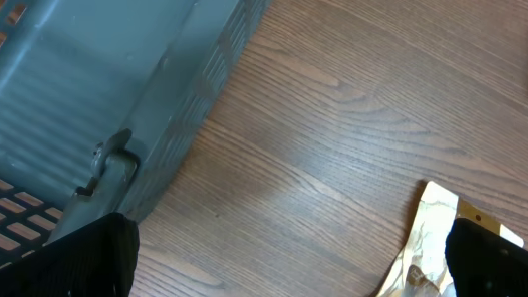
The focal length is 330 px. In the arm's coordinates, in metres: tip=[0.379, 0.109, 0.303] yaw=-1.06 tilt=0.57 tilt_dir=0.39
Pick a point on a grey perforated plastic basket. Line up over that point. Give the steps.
Grey perforated plastic basket: at (112, 17)
Going straight down, the gripper lands at: (268, 171)
Error right in the picture ≈ -0.191 m
Error up in the picture ≈ 0.183 m
Picture right, in the arm's axes = (cos(yaw), sin(yaw)) = (cos(-1.06), sin(-1.06)) = (0.489, -0.872)
Picture up, in the arm's axes = (-sin(yaw), cos(yaw)) = (0.872, 0.489)
Move = error right · picture right + error up · picture up = -0.191 · (0.489, -0.872) + 0.183 · (0.872, 0.489) = (0.066, 0.256) m
New position = tip + move = (0.379, 0.109) + (0.066, 0.256) = (0.445, 0.365) m
Distance to move = √(0.066² + 0.256²) = 0.264 m
Lined up to begin with (within 0.02 m)? 0.264 ≥ 0.02, so no
